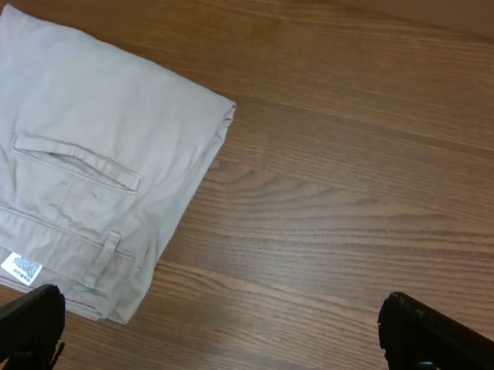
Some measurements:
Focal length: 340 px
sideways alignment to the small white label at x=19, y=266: 8in left
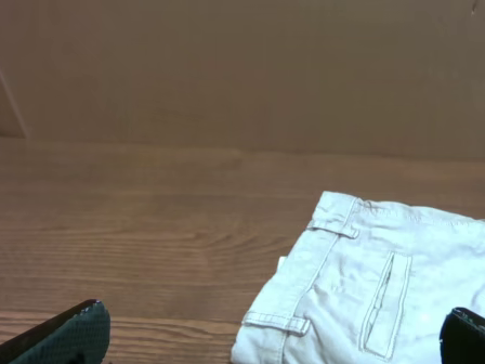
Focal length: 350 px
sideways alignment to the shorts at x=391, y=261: 4in right
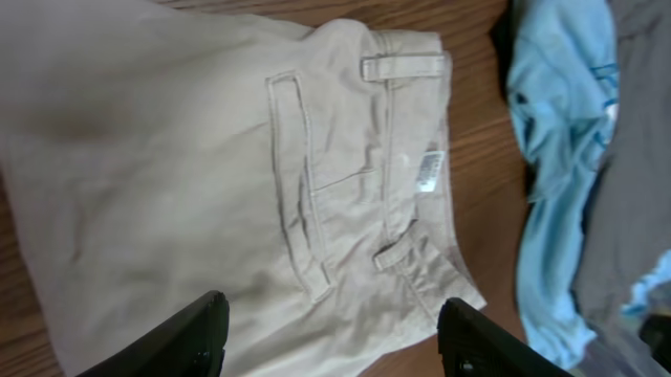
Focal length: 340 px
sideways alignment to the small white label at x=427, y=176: 3in right
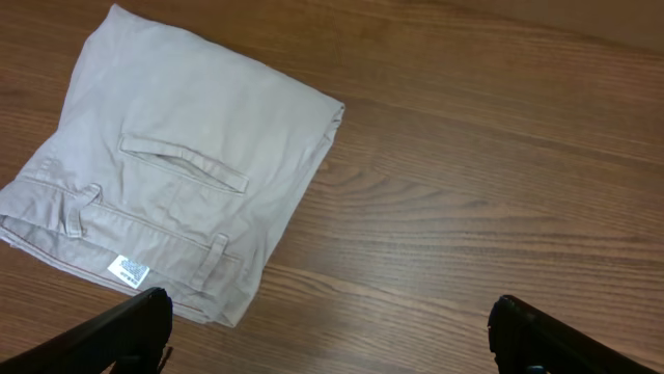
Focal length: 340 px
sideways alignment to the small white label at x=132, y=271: 8in left
